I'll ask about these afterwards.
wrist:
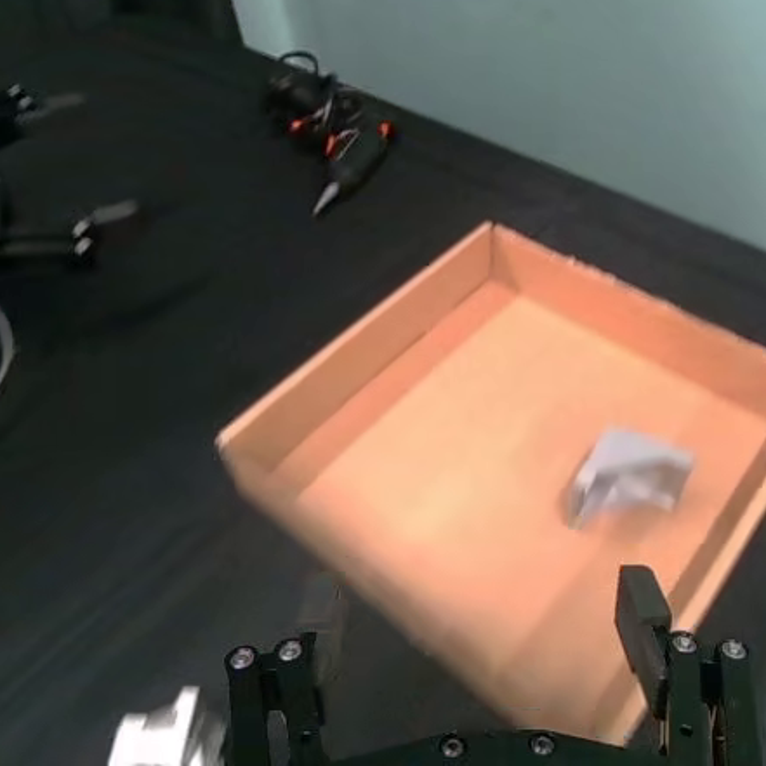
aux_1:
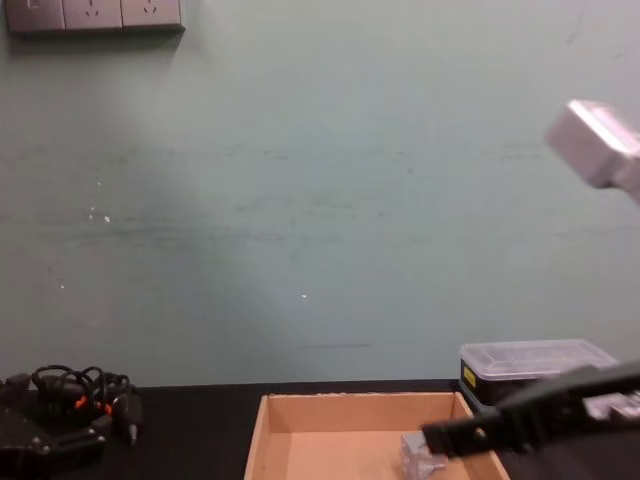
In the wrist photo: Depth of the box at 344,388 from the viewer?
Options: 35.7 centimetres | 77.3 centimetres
35.7 centimetres
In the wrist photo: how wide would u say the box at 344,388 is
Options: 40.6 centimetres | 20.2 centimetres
20.2 centimetres
